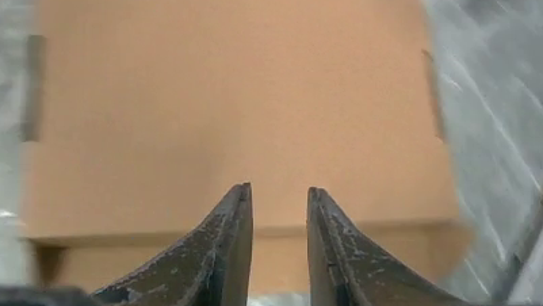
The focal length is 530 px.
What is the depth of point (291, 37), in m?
0.268
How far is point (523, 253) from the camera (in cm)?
30.2
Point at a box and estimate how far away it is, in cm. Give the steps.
Pixel: (184, 83)
Edges: (28, 122), (445, 142)
Span in the image = √((445 − 28)² + (142 − 122)²) = 417 px
Real span ≈ 19.7 cm
Distance from the camera = focal length × real span / span in the image = 530 × 19.7 / 417 = 25.0 cm
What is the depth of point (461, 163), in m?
0.309
